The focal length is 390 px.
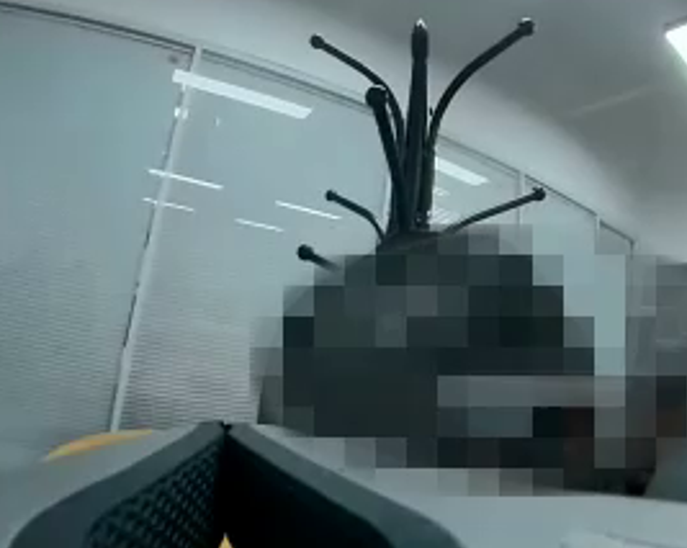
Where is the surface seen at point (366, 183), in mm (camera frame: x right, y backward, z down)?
(123, -1931, -440)

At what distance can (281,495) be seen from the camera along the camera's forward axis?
8.6 centimetres

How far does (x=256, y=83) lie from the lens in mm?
1630

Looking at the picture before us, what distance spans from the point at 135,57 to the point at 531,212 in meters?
2.547

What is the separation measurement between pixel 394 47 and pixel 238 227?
1.391 meters

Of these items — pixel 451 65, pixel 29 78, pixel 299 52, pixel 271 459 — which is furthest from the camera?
pixel 451 65

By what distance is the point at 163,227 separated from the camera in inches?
55.75

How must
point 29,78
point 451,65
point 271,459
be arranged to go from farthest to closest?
point 451,65 > point 29,78 > point 271,459

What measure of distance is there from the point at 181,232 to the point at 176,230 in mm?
24

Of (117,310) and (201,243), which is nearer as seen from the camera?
(117,310)

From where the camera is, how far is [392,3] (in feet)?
6.714

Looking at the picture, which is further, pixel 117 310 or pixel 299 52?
pixel 299 52

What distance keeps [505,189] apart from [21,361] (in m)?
2.762

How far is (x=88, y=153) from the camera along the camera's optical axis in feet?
4.104

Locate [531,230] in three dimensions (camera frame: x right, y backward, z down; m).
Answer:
(1.261, -2.637, -0.273)

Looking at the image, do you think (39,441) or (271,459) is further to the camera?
(39,441)

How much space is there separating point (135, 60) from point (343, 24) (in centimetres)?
111.8

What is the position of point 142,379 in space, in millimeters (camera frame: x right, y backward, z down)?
(-768, -1374, 437)

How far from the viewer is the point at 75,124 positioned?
3.997 ft

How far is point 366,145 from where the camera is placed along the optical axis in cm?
193.7

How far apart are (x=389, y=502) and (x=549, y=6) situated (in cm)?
284.7

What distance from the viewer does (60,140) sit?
3.899 ft

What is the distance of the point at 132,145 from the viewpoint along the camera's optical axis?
1.344 metres
